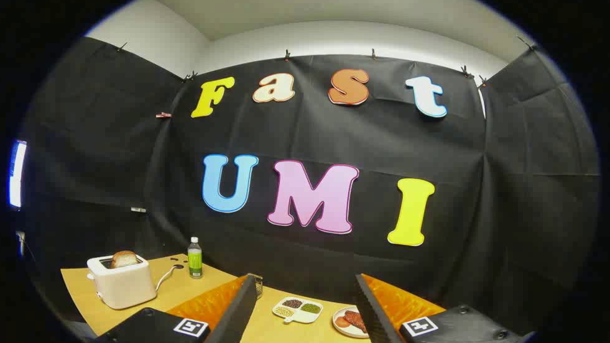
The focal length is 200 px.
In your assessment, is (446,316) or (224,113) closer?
(446,316)

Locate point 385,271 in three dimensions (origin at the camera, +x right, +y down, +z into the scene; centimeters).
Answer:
(32.6, 45.2, 68.2)

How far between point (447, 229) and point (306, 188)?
633 millimetres

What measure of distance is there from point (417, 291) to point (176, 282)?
1023 mm

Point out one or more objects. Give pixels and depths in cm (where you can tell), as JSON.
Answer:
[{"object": "bottle", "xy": [195, 258], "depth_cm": 69.3}, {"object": "white toaster", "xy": [122, 281]}]

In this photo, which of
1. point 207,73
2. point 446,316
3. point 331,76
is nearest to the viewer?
point 446,316

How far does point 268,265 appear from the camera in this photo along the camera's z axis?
2.622 ft

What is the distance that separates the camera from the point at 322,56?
39.58 inches

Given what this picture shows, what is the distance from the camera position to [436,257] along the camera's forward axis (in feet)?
2.115

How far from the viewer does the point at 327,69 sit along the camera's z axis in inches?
38.22

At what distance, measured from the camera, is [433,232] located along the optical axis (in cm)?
67.6

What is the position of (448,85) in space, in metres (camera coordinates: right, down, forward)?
(0.739, -0.558, 0.788)

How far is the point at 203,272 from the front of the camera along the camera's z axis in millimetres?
753

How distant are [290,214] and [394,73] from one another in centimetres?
96.2

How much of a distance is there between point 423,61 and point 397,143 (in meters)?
0.688

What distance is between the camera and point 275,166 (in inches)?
35.19

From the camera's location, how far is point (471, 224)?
0.634m

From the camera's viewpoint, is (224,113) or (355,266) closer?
(355,266)
